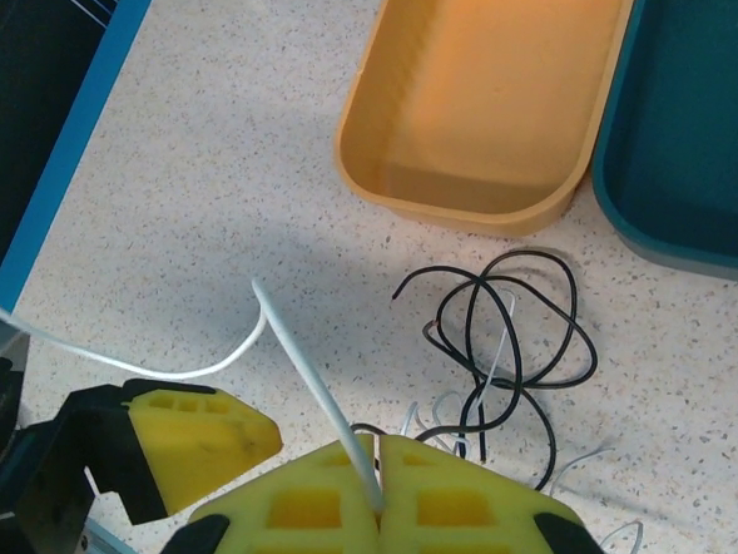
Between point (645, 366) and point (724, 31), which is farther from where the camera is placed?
point (724, 31)

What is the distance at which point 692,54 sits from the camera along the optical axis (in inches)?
12.47

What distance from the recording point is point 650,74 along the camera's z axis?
0.321 m

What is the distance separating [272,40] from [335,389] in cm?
34.1

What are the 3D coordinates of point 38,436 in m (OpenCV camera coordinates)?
(-0.123, 0.060, 0.182)

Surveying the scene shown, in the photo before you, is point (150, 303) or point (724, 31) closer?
point (724, 31)

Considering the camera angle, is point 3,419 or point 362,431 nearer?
point 3,419

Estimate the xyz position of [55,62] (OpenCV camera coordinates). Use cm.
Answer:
(-36.5, -25.0, 56.9)

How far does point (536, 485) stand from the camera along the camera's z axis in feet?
0.958

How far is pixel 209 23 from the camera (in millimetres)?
520

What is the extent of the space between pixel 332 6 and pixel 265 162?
0.532 feet

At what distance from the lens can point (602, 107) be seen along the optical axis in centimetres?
26.8

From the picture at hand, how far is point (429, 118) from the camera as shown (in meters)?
0.383

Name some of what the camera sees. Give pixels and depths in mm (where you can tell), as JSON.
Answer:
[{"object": "white cable", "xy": [311, 376]}, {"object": "yellow tub", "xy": [498, 100], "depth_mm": 364}]

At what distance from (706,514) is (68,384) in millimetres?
509

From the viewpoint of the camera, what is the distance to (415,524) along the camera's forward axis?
61 mm

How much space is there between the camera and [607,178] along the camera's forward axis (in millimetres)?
271

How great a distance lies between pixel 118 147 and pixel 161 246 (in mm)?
146
